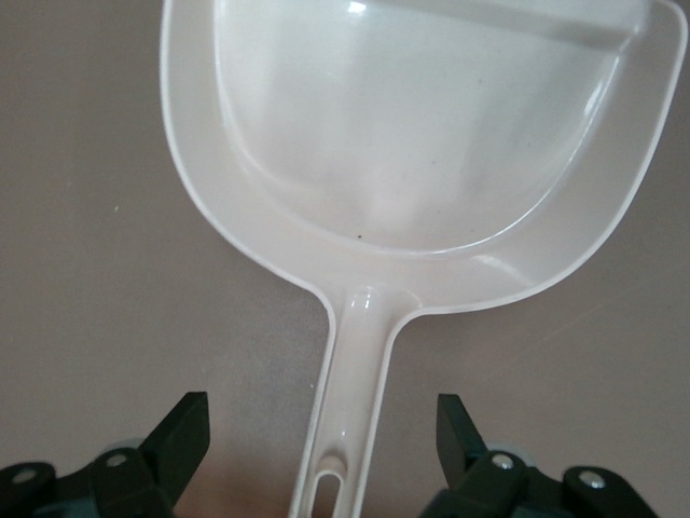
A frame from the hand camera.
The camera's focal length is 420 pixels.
the spot at pixel 477,479 camera range ... 10.0 centimeters
farther item, the spot at pixel 465,490 vs the spot at pixel 536,272 ... The spot at pixel 536,272
the spot at pixel 307,235 distance from the spot at pixel 388,302 ... 5.8 centimeters
farther target (the spot at pixel 432,462, the spot at pixel 388,302) ... The spot at pixel 432,462
the spot at pixel 617,362 distance from lens ... 25.3 centimeters
distance camera to the spot at pixel 307,235 ... 23.3 centimeters
